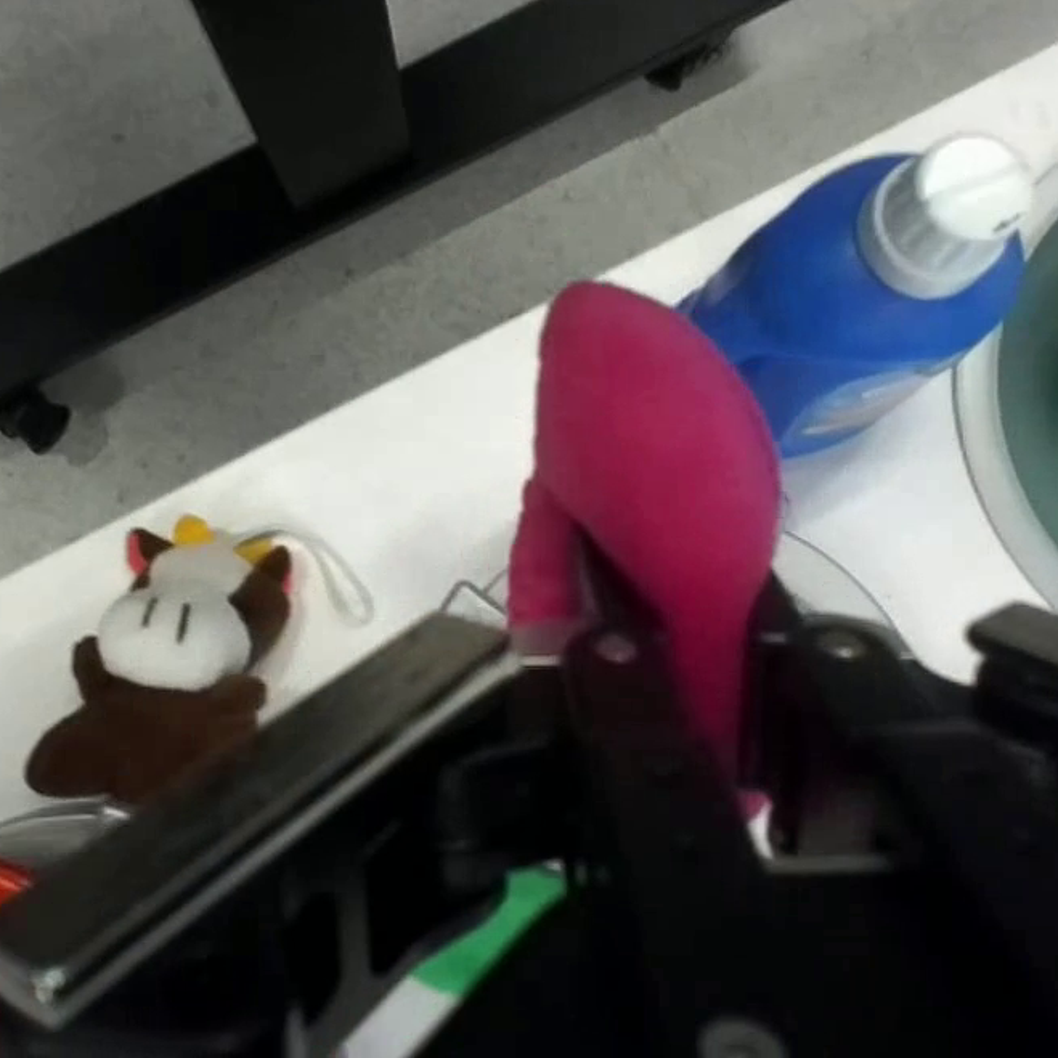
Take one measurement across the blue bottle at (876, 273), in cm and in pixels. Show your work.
Real size ~ 4.5 cm
Opposite edges: (812, 184), (945, 368)
Apparent size = sqrt((945 - 812)**2 + (368 - 184)**2) = 227 px
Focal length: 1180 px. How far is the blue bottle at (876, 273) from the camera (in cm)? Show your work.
Distance from the camera = focal length * real size / apparent size = 1180 * 4.5 / 227 = 23.4 cm
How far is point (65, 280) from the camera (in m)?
0.72
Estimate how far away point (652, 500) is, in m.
0.14
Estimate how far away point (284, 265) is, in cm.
80.2
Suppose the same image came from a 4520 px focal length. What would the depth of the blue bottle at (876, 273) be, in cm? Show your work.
Distance from the camera = focal length * real size / apparent size = 4520 * 4.5 / 227 = 89.6 cm
